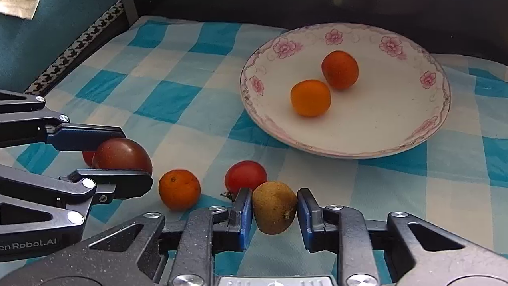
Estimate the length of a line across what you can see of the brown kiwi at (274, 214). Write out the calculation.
Actual span: about 2.5 cm
Edge pixels: (274, 181), (274, 234)
Span in the image = 234 - 181 = 53 px
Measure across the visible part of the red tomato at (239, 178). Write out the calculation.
Actual span: about 2.9 cm
Edge pixels: (225, 184), (264, 169)
Span in the image = sqrt((264 - 225)^2 + (184 - 169)^2) = 42 px
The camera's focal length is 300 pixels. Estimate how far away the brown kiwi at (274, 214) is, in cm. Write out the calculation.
Distance = focal length * actual span / span in the image = 300 * 2.5 / 53 = 14.2 cm
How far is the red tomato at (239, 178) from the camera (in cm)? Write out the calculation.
Distance = focal length * actual span / span in the image = 300 * 2.9 / 42 = 20.7 cm
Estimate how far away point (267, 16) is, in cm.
34.9
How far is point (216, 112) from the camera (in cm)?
27.4
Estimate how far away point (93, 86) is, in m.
0.318
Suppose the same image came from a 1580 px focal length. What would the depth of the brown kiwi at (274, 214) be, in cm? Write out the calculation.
Distance = focal length * actual span / span in the image = 1580 * 2.5 / 53 = 74.5 cm
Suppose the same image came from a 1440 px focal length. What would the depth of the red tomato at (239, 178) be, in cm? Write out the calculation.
Distance = focal length * actual span / span in the image = 1440 * 2.9 / 42 = 99.4 cm
